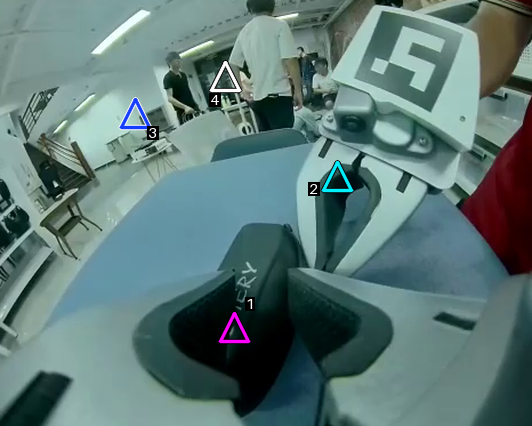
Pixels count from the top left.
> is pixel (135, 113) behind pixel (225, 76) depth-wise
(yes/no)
No
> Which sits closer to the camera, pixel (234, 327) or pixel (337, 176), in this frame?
Pixel (234, 327)
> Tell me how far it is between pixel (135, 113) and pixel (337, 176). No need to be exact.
5.9 m
